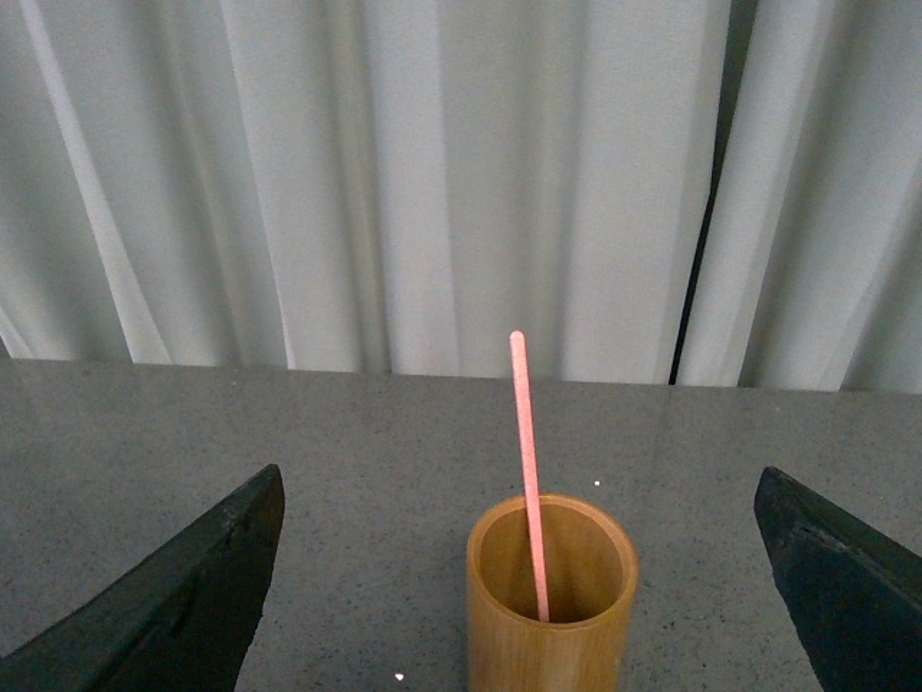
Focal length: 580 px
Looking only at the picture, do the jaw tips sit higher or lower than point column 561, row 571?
Higher
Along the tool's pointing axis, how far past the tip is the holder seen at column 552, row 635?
0.075 metres
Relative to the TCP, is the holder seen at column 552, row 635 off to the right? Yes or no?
Yes
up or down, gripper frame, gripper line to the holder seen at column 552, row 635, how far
Down by 0.157 metres
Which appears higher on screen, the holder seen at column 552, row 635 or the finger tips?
The finger tips
